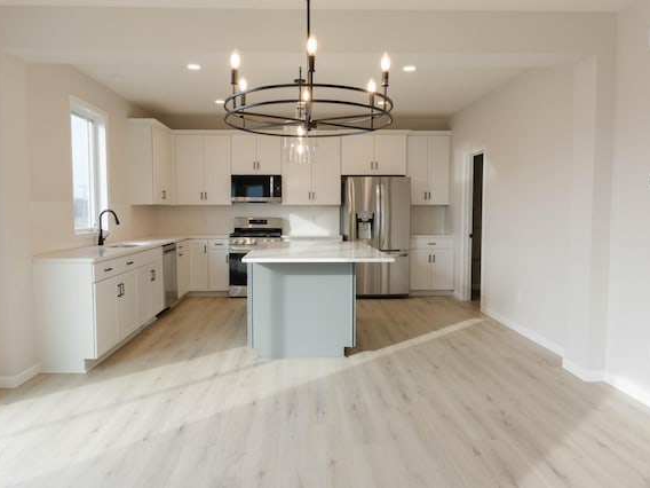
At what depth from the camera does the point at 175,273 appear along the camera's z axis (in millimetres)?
5516

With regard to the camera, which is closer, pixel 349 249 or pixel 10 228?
pixel 10 228

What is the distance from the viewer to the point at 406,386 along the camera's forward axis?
3044mm

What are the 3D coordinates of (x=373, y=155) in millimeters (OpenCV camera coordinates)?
(697, -1276, 6284)

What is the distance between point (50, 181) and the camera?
12.1 ft

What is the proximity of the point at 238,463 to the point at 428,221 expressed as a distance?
5217 mm

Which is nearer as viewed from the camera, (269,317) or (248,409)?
(248,409)

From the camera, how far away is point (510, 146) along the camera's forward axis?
457 centimetres

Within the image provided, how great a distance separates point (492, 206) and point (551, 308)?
1538 millimetres

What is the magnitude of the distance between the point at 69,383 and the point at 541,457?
9.92 feet

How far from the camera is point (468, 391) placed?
2.97m

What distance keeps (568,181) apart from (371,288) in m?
3.02

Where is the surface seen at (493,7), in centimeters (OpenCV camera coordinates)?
(115, -161, 300)

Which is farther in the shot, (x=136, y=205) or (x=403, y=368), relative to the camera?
(x=136, y=205)

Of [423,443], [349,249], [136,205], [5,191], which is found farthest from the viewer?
[136,205]

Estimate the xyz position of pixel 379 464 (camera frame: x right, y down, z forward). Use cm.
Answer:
(26, 106, 209)

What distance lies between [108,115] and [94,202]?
99 centimetres

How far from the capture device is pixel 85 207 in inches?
175

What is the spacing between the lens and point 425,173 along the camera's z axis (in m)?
6.36

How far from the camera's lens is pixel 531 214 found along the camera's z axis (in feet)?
13.7

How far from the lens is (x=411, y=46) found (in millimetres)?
3059

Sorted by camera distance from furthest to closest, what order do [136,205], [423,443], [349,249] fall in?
1. [136,205]
2. [349,249]
3. [423,443]

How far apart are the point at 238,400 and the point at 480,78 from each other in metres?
3.85
